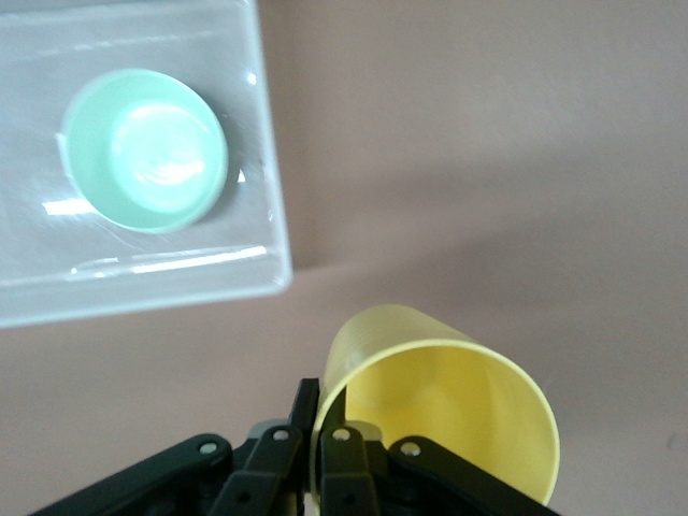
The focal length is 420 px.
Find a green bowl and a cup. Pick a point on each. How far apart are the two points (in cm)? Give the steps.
Green bowl: pixel (144, 144), depth ≈ 35.4 cm
Cup: pixel (414, 376), depth ≈ 21.7 cm
Gap across the image ≈ 26.3 cm
Depth gap = 35.4 - 21.7 = 13.7 cm
Straight-line distance = sqrt(gap across the image^2 + depth gap^2) = sqrt(26.3^2 + 13.7^2) = 29.7 cm
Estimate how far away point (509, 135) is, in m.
0.38
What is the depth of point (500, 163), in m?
0.38
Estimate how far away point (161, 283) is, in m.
0.36
